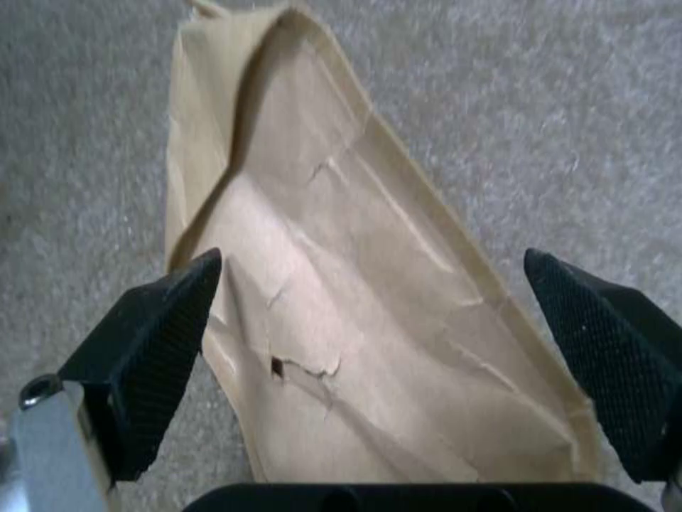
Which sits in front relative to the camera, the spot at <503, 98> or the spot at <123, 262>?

the spot at <123, 262>

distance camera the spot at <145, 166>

approximately 16.7 centimeters

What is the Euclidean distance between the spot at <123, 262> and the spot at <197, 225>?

approximately 4.8 centimeters

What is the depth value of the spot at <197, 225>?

approximately 13.6 centimeters

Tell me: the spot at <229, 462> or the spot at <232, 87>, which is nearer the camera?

the spot at <232, 87>

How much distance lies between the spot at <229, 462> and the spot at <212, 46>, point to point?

approximately 12.1 centimeters

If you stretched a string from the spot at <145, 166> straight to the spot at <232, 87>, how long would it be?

approximately 7.8 centimeters

